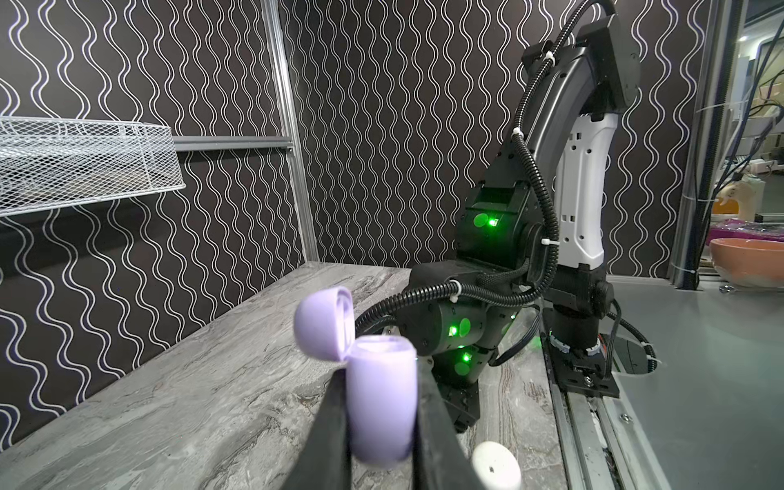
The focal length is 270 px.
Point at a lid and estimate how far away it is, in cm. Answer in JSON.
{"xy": [325, 310], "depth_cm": 8.2}
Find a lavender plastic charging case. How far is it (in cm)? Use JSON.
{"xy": [382, 393], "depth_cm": 7.0}
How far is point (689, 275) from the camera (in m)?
0.582
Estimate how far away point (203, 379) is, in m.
0.480
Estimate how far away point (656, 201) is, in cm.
60.0
